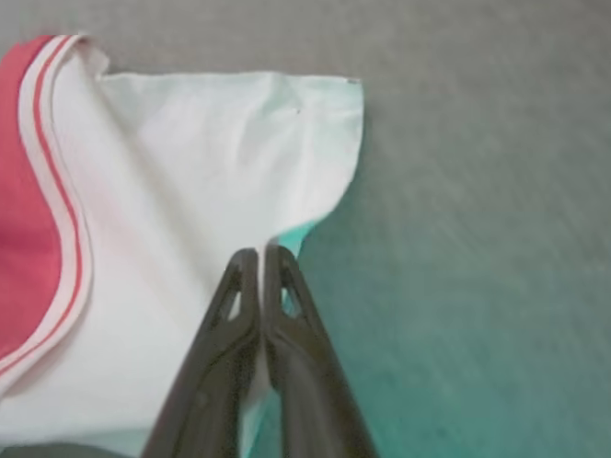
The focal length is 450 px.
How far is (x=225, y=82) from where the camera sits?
144 millimetres

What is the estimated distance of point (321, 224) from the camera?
134 mm

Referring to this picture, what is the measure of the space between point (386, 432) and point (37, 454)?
0.098m

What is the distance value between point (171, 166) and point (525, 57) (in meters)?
0.113

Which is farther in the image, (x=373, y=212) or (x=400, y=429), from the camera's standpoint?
(x=373, y=212)

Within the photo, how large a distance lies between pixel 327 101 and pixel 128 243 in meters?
0.073

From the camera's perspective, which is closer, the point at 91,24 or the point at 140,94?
the point at 140,94

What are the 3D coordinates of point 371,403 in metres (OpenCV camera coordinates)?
(0.016, 0.044, 0.116)

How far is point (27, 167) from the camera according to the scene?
0.135 meters

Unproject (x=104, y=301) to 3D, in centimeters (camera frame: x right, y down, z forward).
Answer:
(-5.5, 2.0, 12.0)

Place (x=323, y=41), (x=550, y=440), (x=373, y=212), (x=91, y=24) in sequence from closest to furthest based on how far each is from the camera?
(x=550, y=440) → (x=373, y=212) → (x=323, y=41) → (x=91, y=24)

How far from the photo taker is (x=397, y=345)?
12.0 cm

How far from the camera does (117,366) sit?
112 mm

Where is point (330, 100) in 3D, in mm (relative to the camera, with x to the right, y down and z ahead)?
(8, -39, 140)

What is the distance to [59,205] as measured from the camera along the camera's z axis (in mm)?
131

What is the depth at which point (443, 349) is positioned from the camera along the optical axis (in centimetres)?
11.8

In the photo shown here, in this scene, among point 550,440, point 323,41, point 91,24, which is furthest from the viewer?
point 91,24

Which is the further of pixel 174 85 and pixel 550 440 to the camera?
pixel 174 85

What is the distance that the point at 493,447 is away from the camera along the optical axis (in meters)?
0.108

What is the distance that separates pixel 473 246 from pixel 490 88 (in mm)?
51

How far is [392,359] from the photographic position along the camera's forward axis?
119 millimetres

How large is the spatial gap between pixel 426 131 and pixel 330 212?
0.038 m
